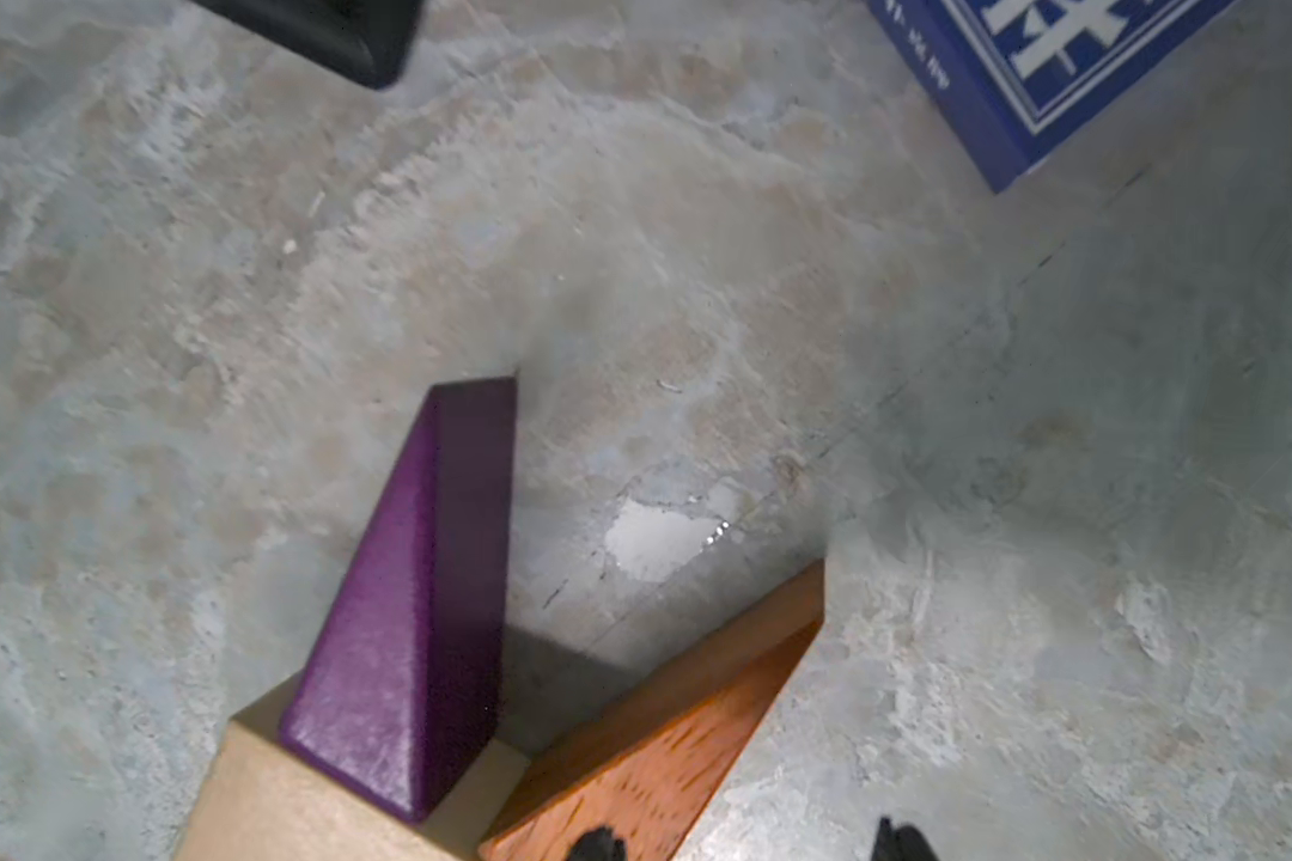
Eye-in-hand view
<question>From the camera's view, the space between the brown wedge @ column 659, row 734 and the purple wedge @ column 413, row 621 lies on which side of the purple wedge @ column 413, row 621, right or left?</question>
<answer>right</answer>
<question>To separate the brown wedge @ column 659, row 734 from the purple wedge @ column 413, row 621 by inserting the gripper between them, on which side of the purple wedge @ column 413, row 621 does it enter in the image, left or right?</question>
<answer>right</answer>
